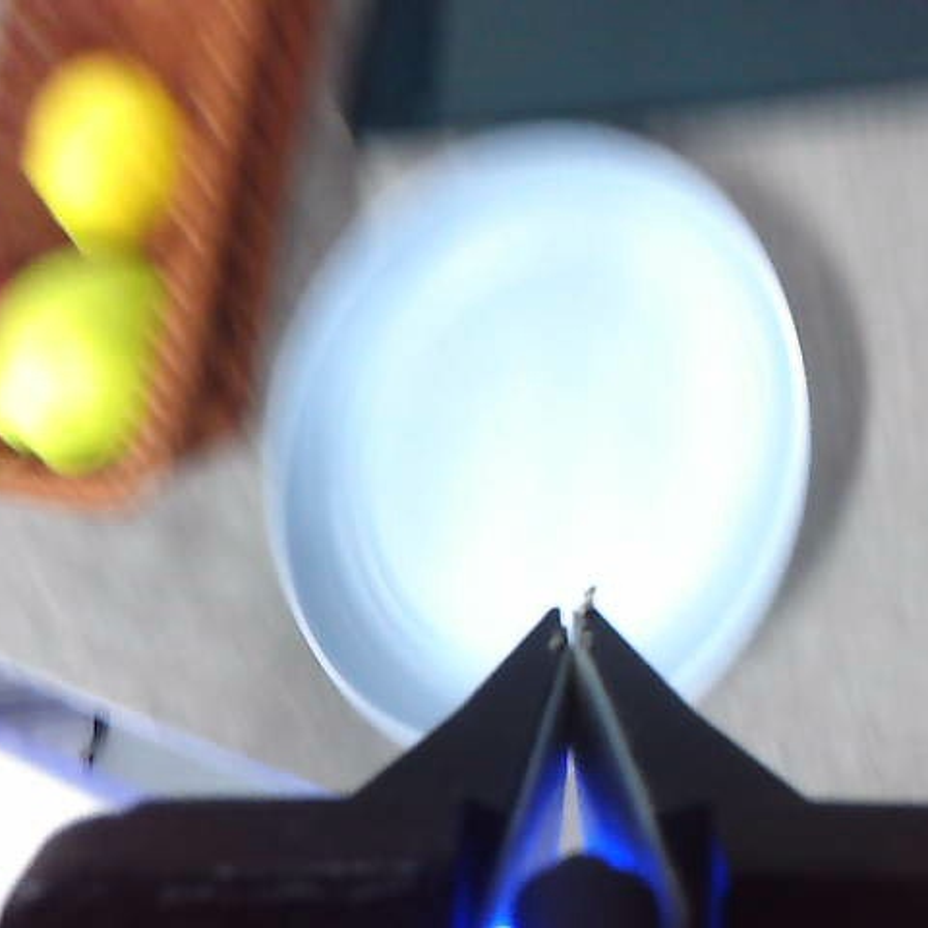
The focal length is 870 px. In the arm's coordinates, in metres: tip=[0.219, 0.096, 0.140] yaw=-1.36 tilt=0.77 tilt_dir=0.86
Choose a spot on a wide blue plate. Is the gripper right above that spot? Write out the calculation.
Wide blue plate: pixel (540, 401)
Going straight down, the gripper lands at: (823, 665)
Error right in the picture ≈ -0.090 m
Error up in the picture ≈ 0.086 m
Picture right, in the arm's axes = (cos(yaw), sin(yaw)) = (cos(-1.36), sin(-1.36)) = (0.209, -0.978)
Picture up, in the arm's axes = (-sin(yaw), cos(yaw)) = (0.978, 0.209)
Move = error right × picture right + error up × picture up = -0.090 × (0.209, -0.978) + 0.086 × (0.978, 0.209) = (0.065, 0.106) m
New position = tip + move = (0.219, 0.096) + (0.065, 0.106) = (0.284, 0.202) m
Distance to move = √(0.065² + 0.106²) = 0.124 m
Lined up (within 0.02 m)? 0.124 ≥ 0.02, so no
